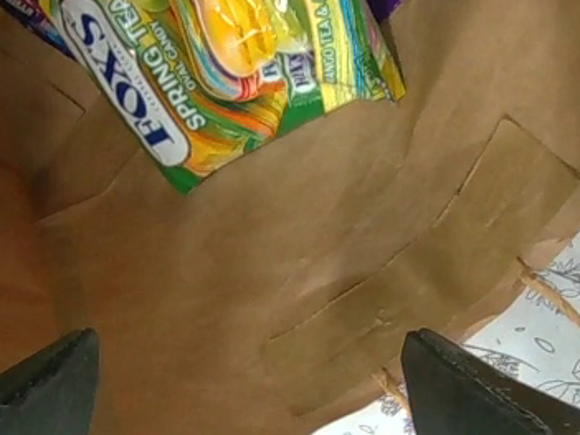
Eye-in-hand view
To keep a napkin apart from the bag located at 415,240, which side of the photo, left or right, should it be placed on?
=> left
Drag the bag located at 415,240 horizontally toward the nearest side edge of the frame. Which of its sides is at the back, left or right?
=> left
